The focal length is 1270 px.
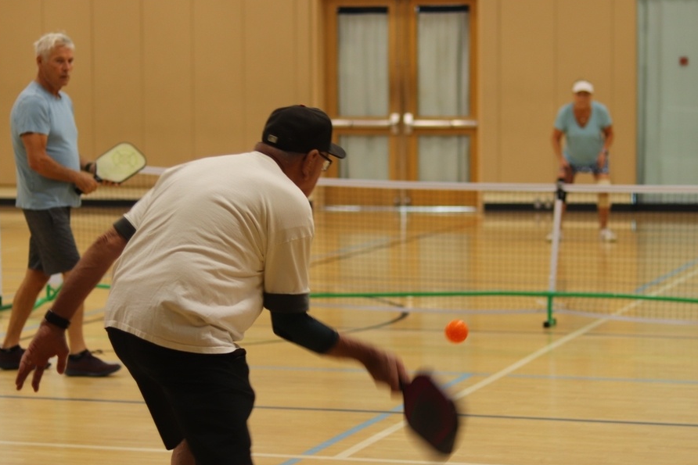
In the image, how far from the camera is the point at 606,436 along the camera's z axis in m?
5.75

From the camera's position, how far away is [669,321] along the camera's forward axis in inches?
352

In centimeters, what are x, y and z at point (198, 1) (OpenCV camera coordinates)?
(-242, -373, 2058)

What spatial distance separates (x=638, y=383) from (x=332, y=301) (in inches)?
154

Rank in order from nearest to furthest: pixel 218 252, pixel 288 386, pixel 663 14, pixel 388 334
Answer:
pixel 218 252
pixel 288 386
pixel 388 334
pixel 663 14

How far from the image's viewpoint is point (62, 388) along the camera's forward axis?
7.02m

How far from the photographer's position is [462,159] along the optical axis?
66.0 feet

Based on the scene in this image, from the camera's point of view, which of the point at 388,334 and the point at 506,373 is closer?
the point at 506,373

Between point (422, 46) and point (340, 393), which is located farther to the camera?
point (422, 46)

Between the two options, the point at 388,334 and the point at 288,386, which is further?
the point at 388,334

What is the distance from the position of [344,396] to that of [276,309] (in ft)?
11.7

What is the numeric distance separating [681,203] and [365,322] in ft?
35.0

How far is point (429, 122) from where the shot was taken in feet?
66.0

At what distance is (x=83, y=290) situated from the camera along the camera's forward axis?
3.43 metres

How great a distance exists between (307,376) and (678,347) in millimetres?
2562

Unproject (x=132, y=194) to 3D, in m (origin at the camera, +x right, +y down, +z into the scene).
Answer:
(-3.36, -0.58, 19.84)

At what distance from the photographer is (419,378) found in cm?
328

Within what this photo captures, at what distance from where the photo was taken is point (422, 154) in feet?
66.1

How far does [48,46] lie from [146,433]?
227 cm

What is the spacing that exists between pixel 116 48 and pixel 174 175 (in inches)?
712

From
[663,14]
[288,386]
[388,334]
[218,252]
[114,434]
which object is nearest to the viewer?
[218,252]

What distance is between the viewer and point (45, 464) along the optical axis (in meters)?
5.38

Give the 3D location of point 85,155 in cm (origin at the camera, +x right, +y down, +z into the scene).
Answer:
(-423, -123, 2056)
